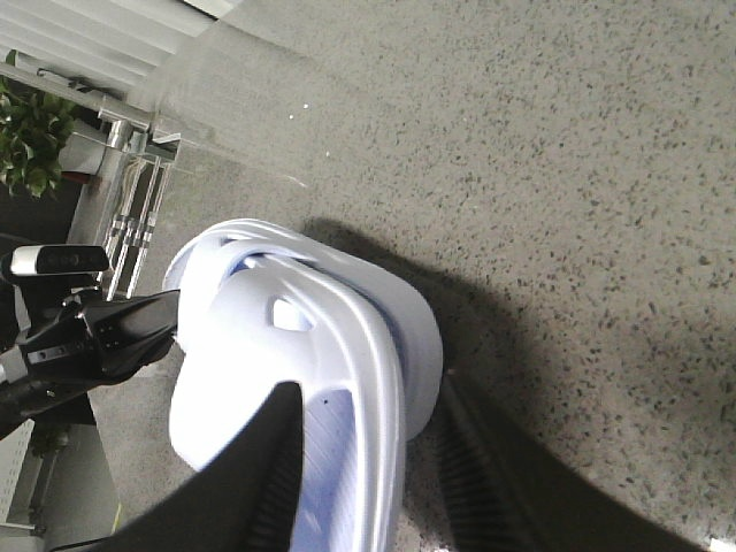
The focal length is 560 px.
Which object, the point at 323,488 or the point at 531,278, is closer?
the point at 323,488

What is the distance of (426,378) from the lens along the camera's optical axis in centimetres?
23.6

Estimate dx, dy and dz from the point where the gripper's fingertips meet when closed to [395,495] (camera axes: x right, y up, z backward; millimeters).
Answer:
(6, -39, -57)

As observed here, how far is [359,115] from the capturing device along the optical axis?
401 mm

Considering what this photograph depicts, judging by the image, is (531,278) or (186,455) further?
(186,455)

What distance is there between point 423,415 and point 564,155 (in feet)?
0.411

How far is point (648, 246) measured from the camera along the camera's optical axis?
198mm

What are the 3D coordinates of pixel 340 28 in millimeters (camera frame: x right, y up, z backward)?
(-26, 196, -471)

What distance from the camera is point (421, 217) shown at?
0.310 metres

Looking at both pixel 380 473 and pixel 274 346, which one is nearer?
pixel 380 473

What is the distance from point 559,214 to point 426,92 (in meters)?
0.142

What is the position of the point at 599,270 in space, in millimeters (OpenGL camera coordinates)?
(85, -2, -211)

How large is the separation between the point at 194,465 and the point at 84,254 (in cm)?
26.6

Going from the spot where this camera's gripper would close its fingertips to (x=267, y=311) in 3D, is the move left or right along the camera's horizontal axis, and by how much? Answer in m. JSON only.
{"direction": "left", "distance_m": 0.047}

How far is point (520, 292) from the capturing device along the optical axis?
239 millimetres

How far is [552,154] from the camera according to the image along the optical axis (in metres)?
0.245

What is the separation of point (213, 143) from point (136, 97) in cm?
75.9

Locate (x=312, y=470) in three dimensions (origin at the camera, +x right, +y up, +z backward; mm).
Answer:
(-22, -74, -203)

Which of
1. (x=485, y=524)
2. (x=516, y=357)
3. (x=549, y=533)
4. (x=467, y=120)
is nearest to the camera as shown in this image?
(x=549, y=533)

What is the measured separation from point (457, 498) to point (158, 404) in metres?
0.565

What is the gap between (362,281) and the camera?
245 millimetres

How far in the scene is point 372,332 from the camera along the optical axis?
7.91 inches

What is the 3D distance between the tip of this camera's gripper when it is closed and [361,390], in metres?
0.073

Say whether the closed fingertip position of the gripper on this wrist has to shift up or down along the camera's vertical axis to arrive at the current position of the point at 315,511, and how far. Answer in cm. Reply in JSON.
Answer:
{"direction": "down", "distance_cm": 5.5}

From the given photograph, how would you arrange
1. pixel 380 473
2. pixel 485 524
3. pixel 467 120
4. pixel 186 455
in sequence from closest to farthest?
pixel 485 524, pixel 380 473, pixel 186 455, pixel 467 120

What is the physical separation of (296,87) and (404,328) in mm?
355

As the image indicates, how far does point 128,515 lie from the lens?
0.587m
